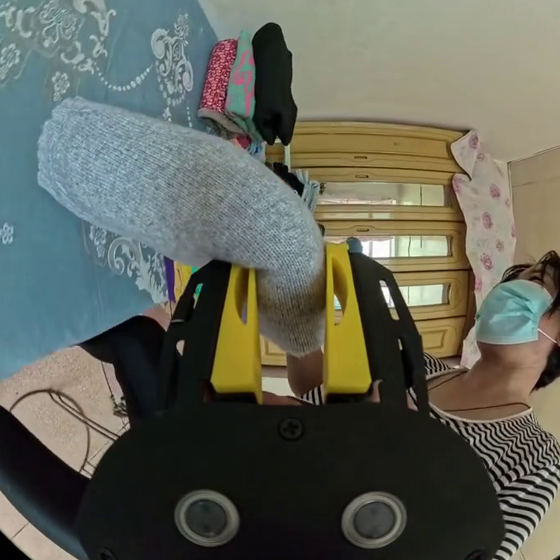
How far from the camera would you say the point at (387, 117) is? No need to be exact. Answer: about 1.43 m
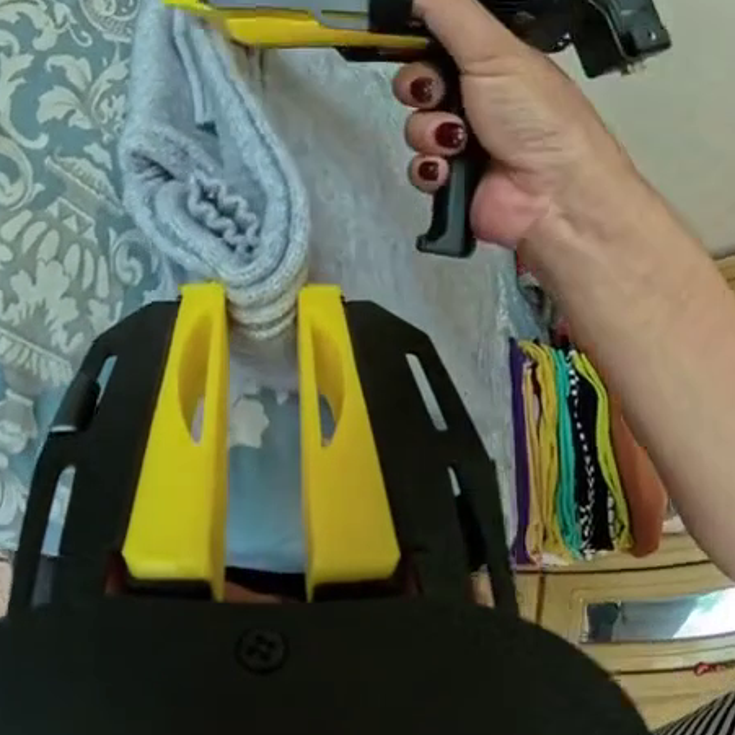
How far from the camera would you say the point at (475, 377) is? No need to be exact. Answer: about 0.69 m
